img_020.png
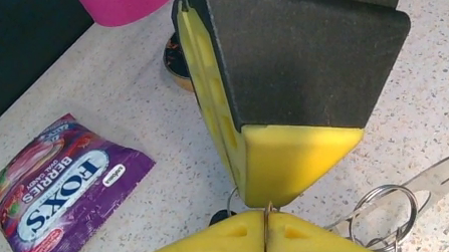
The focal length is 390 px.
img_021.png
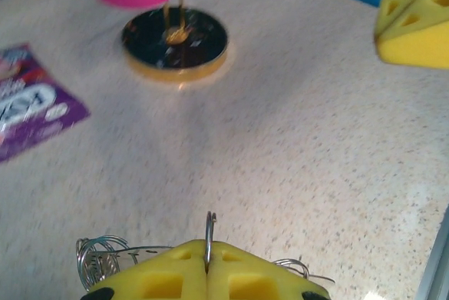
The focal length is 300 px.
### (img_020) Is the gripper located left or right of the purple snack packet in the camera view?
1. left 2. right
2

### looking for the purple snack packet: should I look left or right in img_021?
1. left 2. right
1

